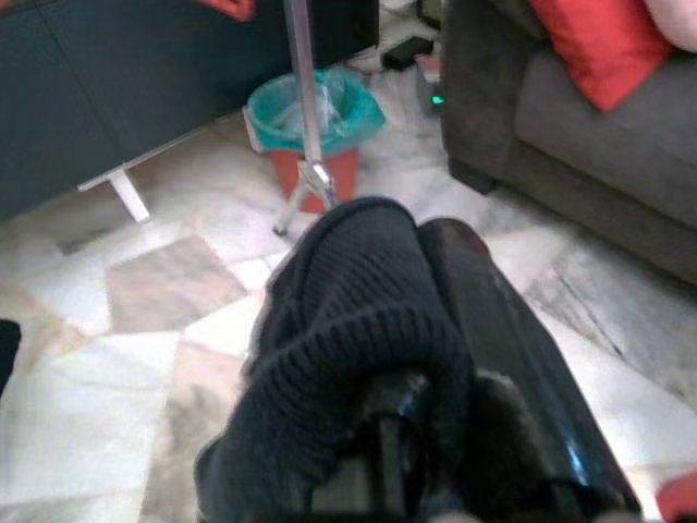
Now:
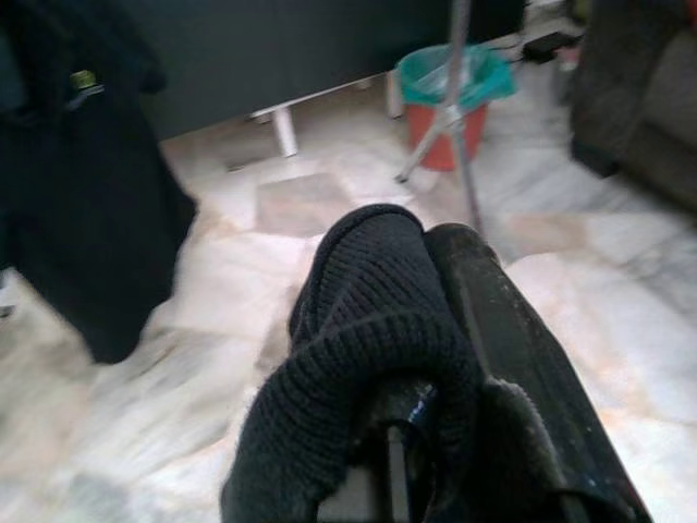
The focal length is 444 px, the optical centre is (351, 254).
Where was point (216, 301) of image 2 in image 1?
[70, 447]
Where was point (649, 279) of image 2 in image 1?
[552, 304]
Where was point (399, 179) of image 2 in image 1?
[278, 232]
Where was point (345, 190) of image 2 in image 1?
[218, 255]
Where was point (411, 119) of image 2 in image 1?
[277, 162]
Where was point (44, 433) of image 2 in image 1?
out of view
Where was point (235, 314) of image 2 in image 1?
[100, 460]
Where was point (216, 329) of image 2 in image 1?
[74, 491]
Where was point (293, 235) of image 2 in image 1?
[162, 329]
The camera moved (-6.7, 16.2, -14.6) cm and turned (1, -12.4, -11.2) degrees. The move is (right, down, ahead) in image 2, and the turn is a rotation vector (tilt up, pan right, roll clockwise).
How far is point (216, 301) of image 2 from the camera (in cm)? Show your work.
Same point in image 1: (70, 447)
Lens distortion: small
With the camera's turn undone = (70, 447) rotated by (-1, 12.4, 11.2) degrees = (160, 391)
Parallax in y = 391 - 301 = 90 px
Pixels from centre = 391 - 254 = 137 px
Depth = (focal length · move down - pixels from centre · move ahead) / parallax = (444 · 16.2 - 137 · (-14.6)) / 90 = (7192.8 - (-2000.2)) / 90 = 9193 / 90 = 102.1 cm
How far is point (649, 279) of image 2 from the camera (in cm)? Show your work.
Same point in image 1: (552, 304)
Lens distortion: small
With the camera's turn undone = (552, 304) rotated by (-1, 12.4, 11.2) degrees = (666, 373)
Parallax in y = 373 - 279 = 94 px
Pixels from centre = 373 - 254 = 119 px
Depth = (focal length · move down - pixels from centre · move ahead) / parallax = (444 · 16.2 - 119 · (-14.6)) / 94 = (7192.8 - (-1737.4)) / 94 = 8930.2 / 94 = 95.0 cm
